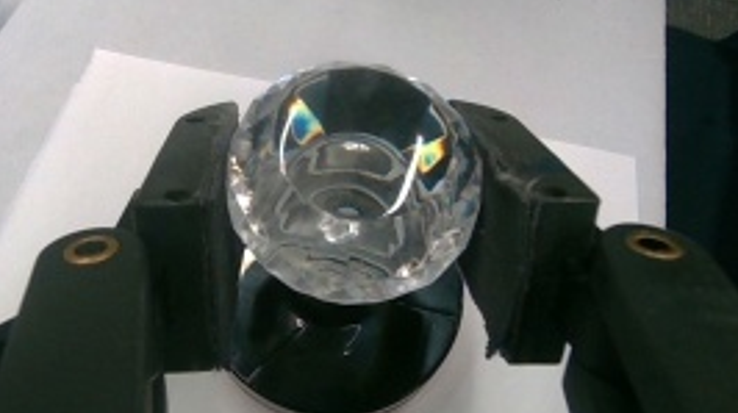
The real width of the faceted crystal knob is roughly 34 millimetres.
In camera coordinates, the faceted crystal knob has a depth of 81 millimetres.
